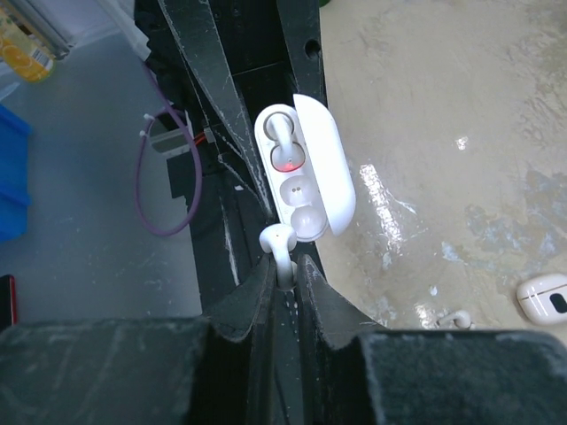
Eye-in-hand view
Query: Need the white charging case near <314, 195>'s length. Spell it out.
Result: Six centimetres.
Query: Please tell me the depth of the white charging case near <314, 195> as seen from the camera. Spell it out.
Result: Sixteen centimetres.
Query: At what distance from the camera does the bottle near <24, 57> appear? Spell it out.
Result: Fifty-seven centimetres.
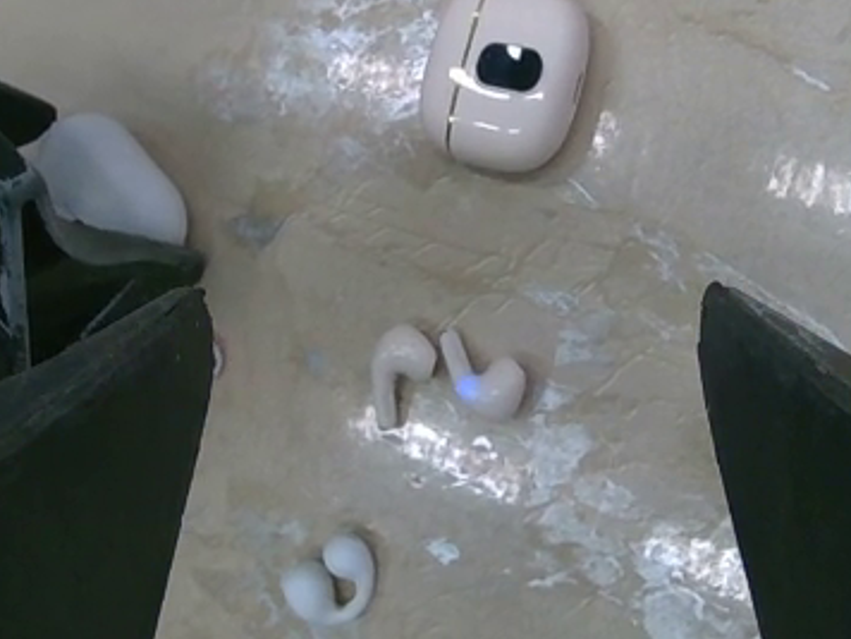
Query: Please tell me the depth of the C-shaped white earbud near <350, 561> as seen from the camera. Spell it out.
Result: Twenty-seven centimetres.
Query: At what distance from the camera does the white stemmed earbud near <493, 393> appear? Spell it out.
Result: Twenty-six centimetres.
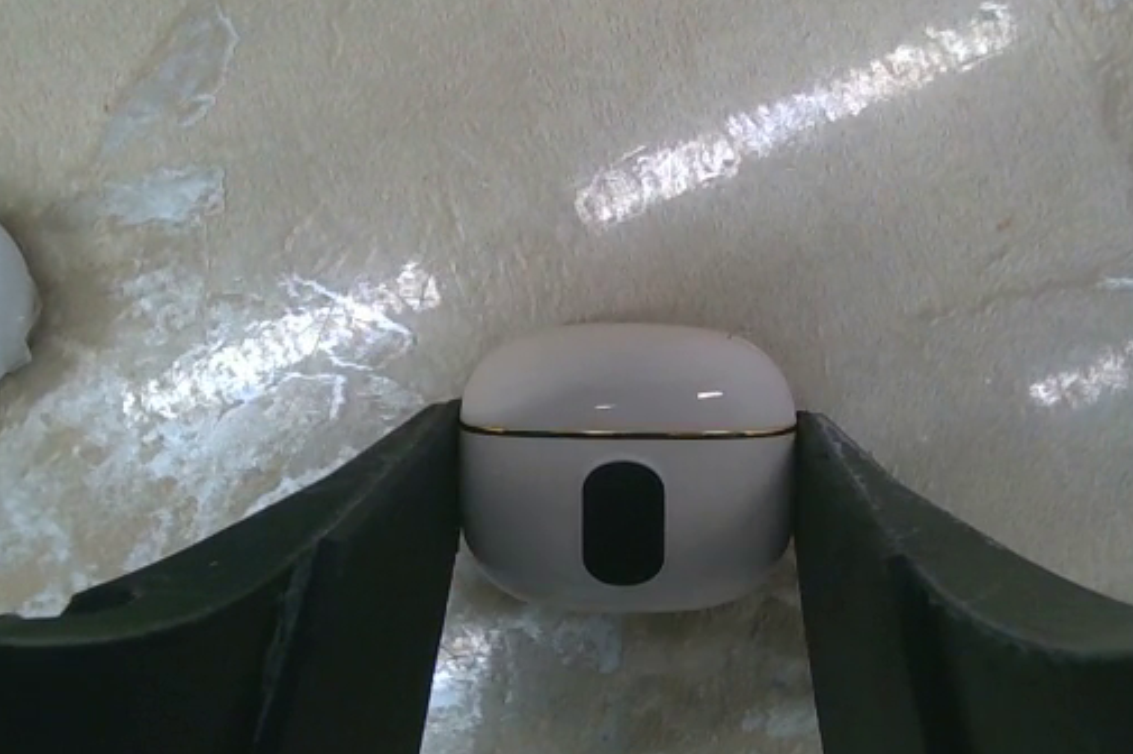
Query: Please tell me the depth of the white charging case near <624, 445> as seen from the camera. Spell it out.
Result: Thirteen centimetres.
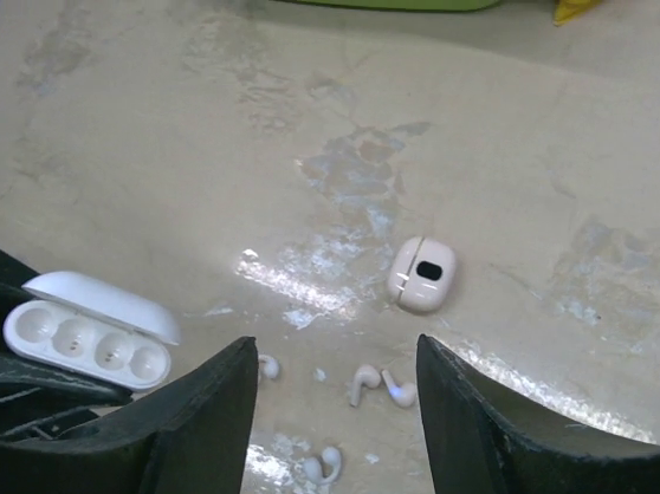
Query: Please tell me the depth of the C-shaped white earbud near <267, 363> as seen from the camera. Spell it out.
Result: Thirty-five centimetres.
